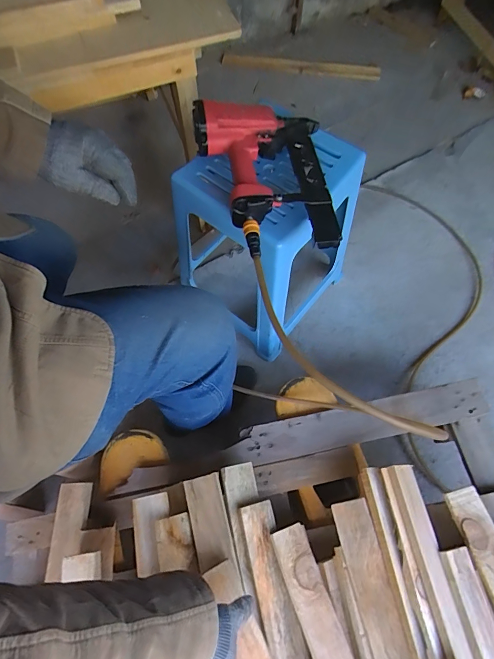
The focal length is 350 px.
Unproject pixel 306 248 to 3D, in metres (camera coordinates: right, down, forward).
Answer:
(0.195, -0.266, 1.148)

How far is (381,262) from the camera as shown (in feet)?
3.832

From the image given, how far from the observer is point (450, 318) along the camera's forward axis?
1.083m

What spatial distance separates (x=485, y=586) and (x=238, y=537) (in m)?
0.429

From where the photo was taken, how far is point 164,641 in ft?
1.147

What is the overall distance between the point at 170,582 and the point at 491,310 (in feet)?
3.775

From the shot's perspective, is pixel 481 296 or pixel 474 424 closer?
pixel 474 424

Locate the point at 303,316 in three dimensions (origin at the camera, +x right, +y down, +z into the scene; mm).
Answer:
(175, -41, 1085)

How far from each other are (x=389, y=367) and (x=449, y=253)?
0.493 m

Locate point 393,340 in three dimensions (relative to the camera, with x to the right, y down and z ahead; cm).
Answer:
(43.4, 3.2, 104.2)

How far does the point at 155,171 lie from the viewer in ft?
5.068

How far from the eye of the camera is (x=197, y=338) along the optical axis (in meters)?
0.483

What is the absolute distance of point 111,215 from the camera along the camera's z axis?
1.193 metres

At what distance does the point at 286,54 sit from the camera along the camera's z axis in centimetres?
182.7

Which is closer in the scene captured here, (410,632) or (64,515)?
(410,632)

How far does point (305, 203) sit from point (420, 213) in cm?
86.7

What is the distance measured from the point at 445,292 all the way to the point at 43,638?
4.024 ft

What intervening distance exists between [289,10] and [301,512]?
208.8cm

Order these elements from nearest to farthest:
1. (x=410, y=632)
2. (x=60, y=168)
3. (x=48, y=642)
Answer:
(x=48, y=642) → (x=60, y=168) → (x=410, y=632)

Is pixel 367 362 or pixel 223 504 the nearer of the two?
pixel 223 504

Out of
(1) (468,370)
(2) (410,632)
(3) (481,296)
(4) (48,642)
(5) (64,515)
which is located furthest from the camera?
(3) (481,296)

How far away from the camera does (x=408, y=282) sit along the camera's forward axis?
114.5cm

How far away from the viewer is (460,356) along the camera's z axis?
3.378 feet
